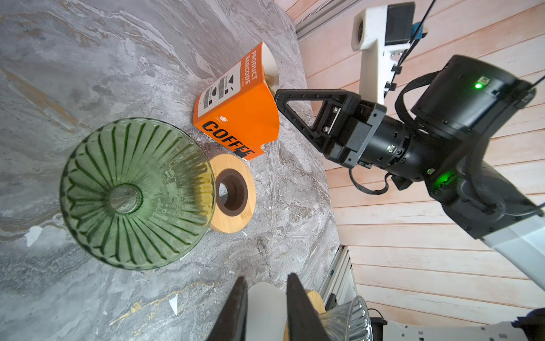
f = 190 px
In the wrist camera image, pointing straight at the orange cardboard box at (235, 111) requires the gripper to move up.
Compared with the jaws, the orange cardboard box is off to the left.
Depth-wise, along the approach, the orange cardboard box lies in front of the fingers by 17.2 centimeters.
